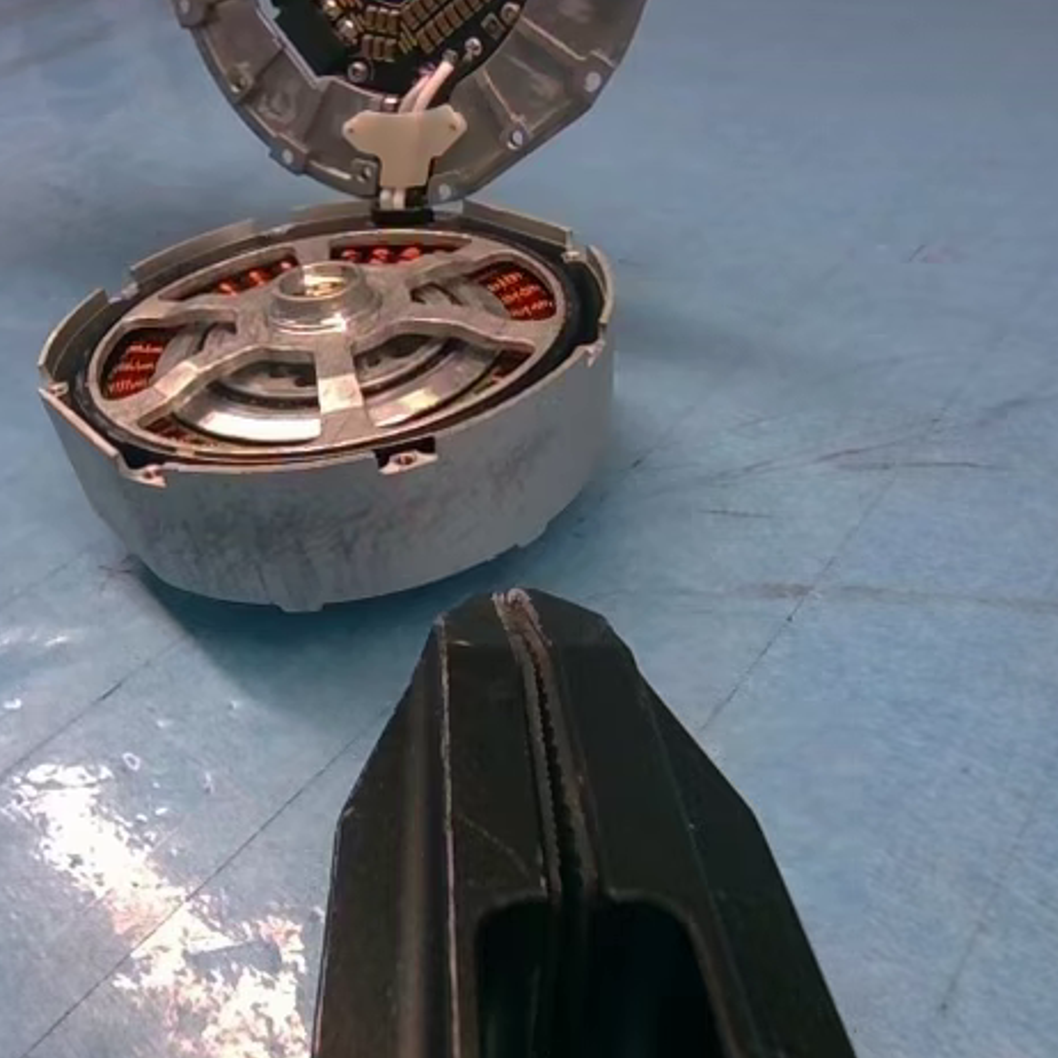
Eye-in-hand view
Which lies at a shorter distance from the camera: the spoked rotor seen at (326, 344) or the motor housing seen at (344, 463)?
the motor housing
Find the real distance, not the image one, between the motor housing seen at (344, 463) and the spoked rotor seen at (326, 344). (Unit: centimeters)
3.7 centimeters
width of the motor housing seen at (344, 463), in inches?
3.5 inches
